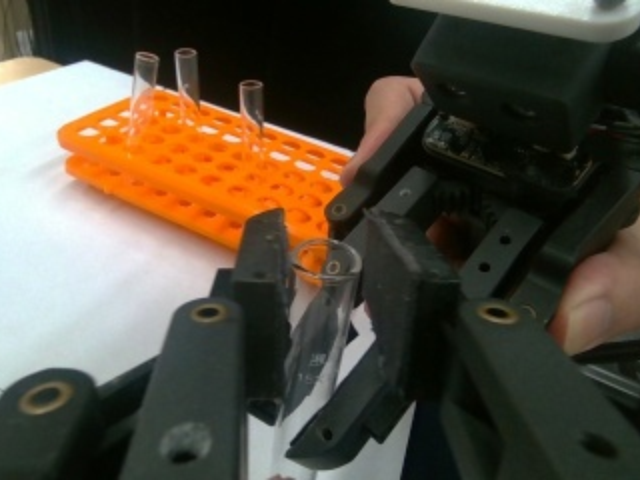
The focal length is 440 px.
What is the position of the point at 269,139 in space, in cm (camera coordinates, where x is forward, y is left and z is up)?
(37.5, 4.5, 8.8)

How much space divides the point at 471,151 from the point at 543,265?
39 mm

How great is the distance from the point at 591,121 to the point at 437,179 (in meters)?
0.043

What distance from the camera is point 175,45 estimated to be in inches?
46.51

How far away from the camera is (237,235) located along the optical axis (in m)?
0.306

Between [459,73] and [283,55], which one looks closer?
[459,73]

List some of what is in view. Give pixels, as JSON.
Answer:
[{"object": "clear glass test tube", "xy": [319, 333]}]

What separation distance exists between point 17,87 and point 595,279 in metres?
0.553

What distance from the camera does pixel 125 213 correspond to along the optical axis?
1.070 feet

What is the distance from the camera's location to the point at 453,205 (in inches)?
5.68

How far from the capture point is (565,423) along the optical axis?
4.8cm

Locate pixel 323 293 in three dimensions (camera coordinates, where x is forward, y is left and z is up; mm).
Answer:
(88, 0, -11)

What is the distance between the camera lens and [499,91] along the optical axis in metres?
0.105

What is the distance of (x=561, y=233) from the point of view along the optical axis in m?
0.120

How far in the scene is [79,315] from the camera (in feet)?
0.812

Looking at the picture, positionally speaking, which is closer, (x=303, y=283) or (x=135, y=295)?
(x=303, y=283)

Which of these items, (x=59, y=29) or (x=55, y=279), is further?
(x=59, y=29)

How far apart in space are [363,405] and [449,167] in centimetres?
7.8
